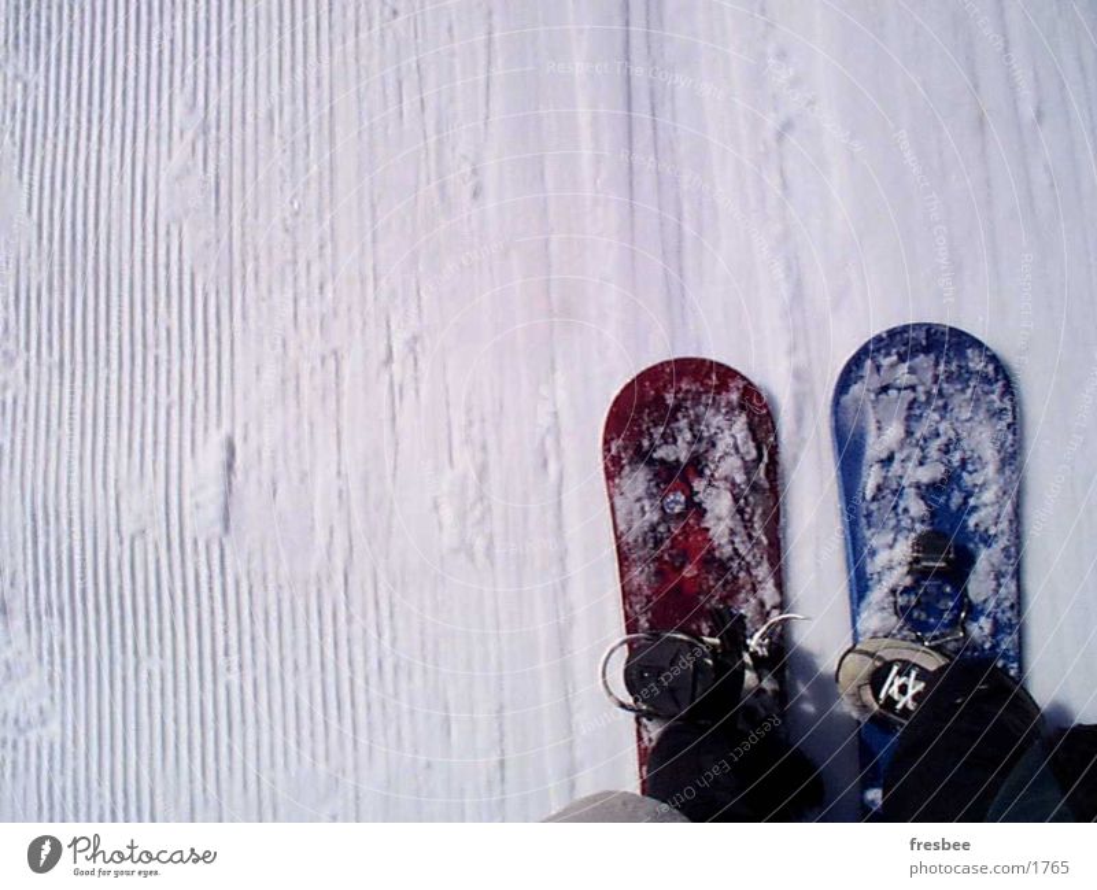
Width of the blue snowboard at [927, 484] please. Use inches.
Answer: 11.0 inches.
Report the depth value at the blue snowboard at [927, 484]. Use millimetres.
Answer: 2320 millimetres.
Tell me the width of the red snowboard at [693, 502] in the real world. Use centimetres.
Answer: 27.0 centimetres.
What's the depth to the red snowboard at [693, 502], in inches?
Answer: 92.3 inches.
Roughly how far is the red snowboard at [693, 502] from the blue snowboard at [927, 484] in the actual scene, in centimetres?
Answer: 36.9 centimetres.
